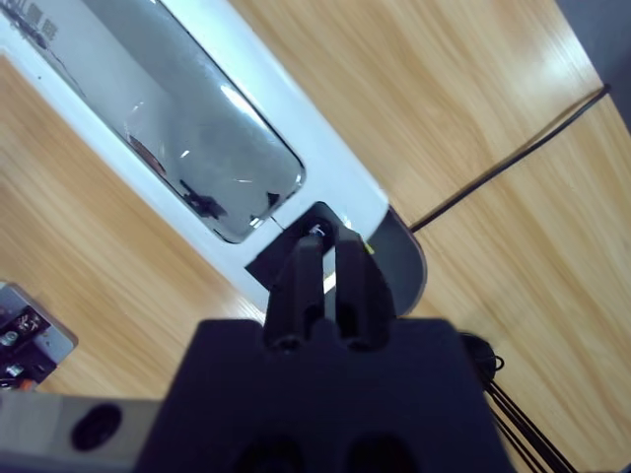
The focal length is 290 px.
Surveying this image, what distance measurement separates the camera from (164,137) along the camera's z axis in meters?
0.12

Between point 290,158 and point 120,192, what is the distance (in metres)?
0.30

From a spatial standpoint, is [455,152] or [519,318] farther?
[519,318]

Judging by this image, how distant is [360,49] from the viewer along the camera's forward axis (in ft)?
1.03

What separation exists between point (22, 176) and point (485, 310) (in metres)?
0.58

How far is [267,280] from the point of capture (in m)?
0.14

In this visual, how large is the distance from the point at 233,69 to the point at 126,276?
0.32 metres

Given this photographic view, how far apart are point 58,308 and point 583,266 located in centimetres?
67.3

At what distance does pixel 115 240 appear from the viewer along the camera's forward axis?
34.1 centimetres

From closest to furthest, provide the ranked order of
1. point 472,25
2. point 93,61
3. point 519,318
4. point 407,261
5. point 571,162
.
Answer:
point 93,61 → point 407,261 → point 472,25 → point 571,162 → point 519,318

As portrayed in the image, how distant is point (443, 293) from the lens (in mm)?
382

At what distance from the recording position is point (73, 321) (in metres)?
0.36

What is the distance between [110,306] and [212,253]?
0.31m

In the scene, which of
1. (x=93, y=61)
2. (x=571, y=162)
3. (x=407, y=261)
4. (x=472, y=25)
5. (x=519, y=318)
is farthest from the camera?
(x=519, y=318)

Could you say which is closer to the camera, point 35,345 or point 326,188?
point 326,188

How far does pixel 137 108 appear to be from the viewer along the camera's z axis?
119 mm

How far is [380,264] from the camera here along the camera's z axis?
0.626 ft

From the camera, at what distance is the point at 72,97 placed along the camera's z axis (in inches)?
4.67

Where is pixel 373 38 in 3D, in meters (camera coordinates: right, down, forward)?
(0.053, -0.227, 0.312)

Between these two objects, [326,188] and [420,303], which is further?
[420,303]

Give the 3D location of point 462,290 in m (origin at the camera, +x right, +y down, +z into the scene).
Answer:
(0.182, 0.052, 0.382)

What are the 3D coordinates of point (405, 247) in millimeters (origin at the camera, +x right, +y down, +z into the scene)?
(53, -2, 189)

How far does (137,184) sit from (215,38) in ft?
0.23
